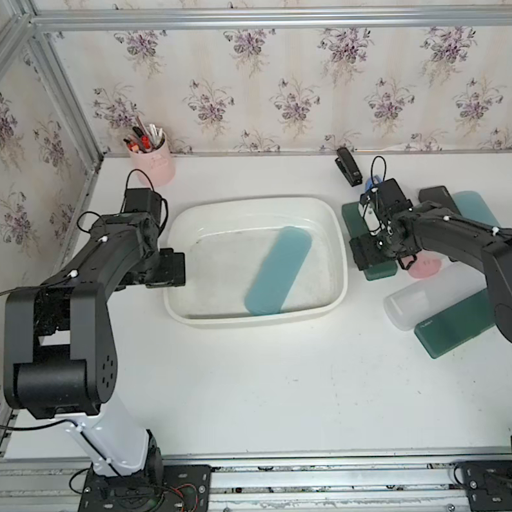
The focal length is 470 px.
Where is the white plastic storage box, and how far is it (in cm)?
(227, 240), 106.0 cm
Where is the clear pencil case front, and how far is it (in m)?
(407, 307), 0.943 m
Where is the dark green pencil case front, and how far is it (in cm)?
(441, 333), 90.9 cm
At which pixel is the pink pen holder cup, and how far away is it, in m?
(159, 162), 1.099 m
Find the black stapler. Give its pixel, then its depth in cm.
(347, 166), 116.3 cm
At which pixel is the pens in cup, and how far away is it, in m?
(139, 143), 1.073 m
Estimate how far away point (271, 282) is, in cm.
99.3
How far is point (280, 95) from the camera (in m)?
1.146
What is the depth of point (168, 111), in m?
1.174
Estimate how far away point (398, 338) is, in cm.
91.8
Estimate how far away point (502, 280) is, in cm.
55.8
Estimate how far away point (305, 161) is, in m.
1.227
